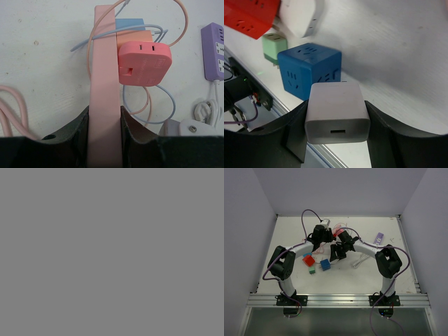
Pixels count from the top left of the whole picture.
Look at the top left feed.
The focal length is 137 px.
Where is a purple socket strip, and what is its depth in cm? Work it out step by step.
Position in the image: (213, 49)
Endpoints: (212, 22), (212, 81)
Span in the image = 81 − 22 = 59 px
Physical span ≈ 16.1 cm
Depth = focal length × physical span ÷ span in the image = 137 × 16.1 ÷ 59 = 37.4 cm
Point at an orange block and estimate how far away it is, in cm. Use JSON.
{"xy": [134, 36], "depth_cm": 15.7}
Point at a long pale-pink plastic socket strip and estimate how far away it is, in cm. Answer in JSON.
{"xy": [104, 52], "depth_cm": 14.3}
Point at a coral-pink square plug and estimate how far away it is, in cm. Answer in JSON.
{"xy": [145, 63], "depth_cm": 14.0}
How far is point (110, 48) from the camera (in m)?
0.145
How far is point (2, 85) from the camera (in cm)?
20.3
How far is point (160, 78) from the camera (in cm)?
16.3
